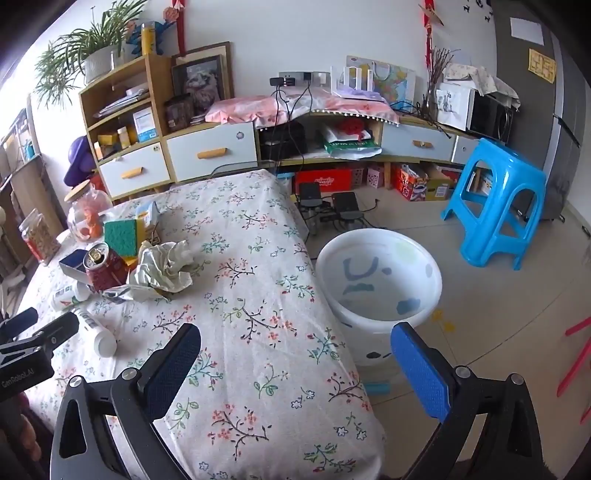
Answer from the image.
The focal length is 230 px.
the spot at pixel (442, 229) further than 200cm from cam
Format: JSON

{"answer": false}

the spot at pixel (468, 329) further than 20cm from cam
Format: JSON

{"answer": true}

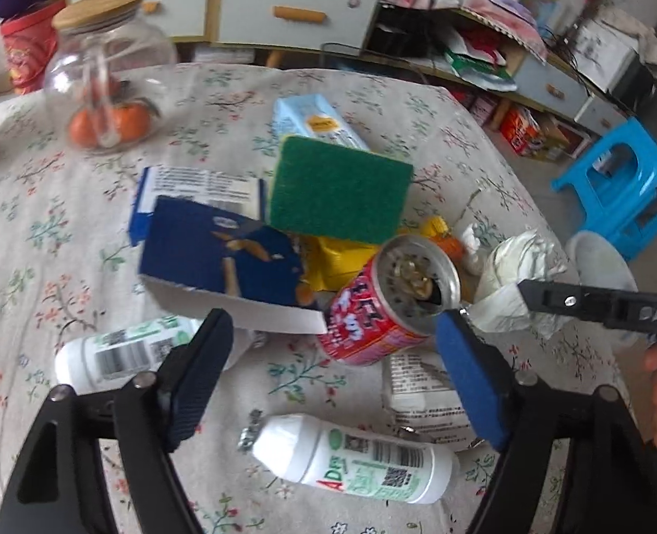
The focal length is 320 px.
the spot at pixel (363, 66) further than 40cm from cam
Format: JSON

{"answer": true}

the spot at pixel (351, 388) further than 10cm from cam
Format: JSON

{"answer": true}

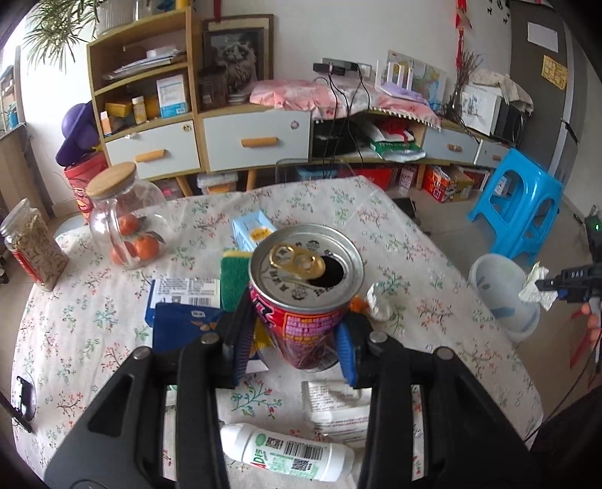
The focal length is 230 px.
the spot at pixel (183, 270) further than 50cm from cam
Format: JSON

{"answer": false}

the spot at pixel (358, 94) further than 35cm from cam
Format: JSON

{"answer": true}

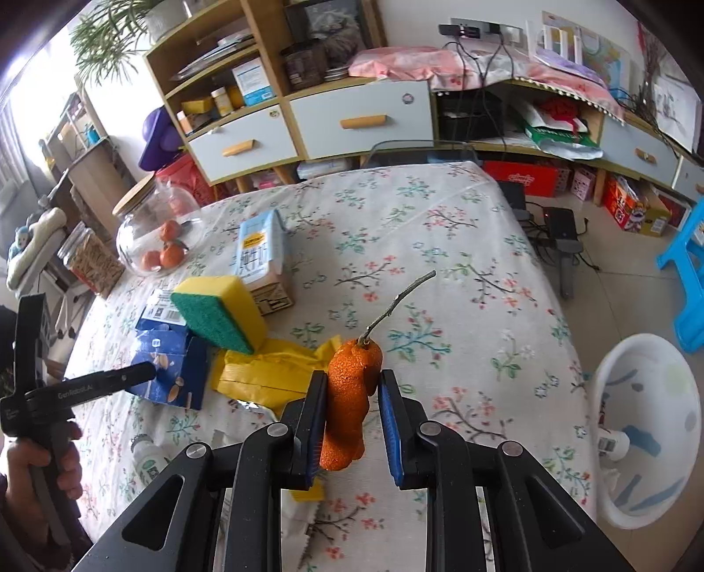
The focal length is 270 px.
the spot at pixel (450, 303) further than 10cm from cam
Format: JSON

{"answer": true}

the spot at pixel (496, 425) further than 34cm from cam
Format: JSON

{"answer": false}

